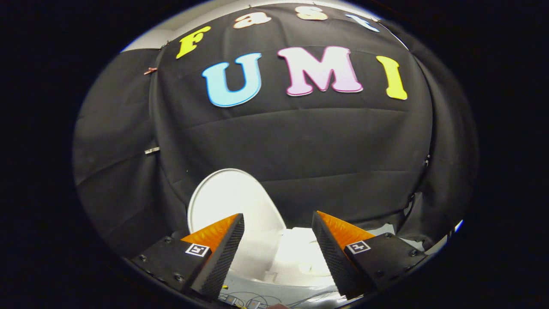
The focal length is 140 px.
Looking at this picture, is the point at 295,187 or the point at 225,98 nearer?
the point at 225,98

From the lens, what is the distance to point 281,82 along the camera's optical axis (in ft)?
1.877

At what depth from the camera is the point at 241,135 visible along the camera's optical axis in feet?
2.288

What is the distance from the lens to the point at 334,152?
66.0 centimetres

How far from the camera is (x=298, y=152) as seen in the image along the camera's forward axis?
0.689 meters

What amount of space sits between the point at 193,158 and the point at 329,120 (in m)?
0.870

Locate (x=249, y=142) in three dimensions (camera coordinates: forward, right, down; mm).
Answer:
(706, -148, -83)

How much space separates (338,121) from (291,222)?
0.814m

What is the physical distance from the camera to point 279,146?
69.4cm

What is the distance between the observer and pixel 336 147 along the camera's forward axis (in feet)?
2.127

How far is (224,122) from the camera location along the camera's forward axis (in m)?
0.678

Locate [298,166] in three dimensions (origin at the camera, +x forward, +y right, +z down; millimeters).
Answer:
(719, 106, 60)

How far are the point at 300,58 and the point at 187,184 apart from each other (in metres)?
1.259

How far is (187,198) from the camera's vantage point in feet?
3.223

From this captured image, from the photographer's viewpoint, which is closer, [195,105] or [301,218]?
[195,105]

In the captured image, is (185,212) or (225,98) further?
(185,212)

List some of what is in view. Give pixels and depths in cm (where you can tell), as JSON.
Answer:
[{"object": "thin cables", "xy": [248, 298]}, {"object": "black cloth wall", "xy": [300, 141], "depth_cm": 66.7}, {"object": "raised toilet lid", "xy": [231, 201]}]

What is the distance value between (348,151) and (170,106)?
3.879 ft
